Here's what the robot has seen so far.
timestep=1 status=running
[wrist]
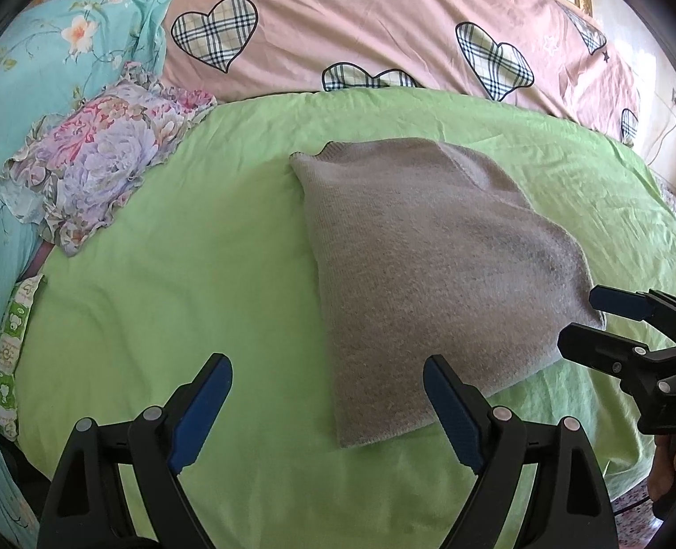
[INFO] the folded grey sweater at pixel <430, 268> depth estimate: 166 mm.
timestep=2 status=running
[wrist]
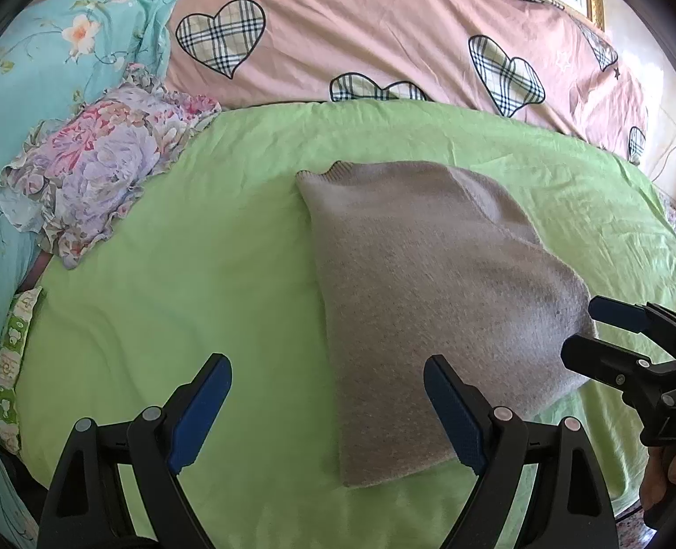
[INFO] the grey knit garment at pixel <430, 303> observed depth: 167 mm.
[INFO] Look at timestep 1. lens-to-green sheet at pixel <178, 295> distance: 215 mm.
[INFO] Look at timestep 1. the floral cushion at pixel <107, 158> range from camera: 293 mm.
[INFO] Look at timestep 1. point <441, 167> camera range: 261 mm.
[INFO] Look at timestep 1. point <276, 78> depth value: 450 mm.
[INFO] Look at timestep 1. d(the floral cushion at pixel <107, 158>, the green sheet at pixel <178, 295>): 319 mm.
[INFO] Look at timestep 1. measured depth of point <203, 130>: 428 mm.
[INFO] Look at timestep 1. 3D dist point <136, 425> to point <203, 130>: 530 mm.
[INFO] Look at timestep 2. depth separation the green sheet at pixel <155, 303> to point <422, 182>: 56 mm.
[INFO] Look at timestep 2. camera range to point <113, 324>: 201 mm.
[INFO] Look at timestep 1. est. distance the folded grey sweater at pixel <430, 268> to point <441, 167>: 154 mm.
